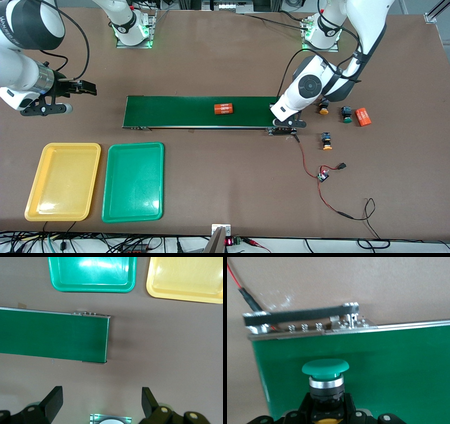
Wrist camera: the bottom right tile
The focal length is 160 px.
The point at 392,375 and the green button @ 325,369 are 87 millimetres apart.
The point at 412,274 and the point at 332,402 are 196 millimetres apart.
The point at 383,274 and the point at 276,396 are 205 millimetres apart.
The point at 436,350 and the point at 248,329 are 244 millimetres apart.
From the look of it, the green button @ 325,369 is 129 millimetres from the camera.
The distance between the lens and the point at 412,274 is 216 millimetres.
The point at 276,396 is more remote from the camera than the point at 332,402 by 55 millimetres.
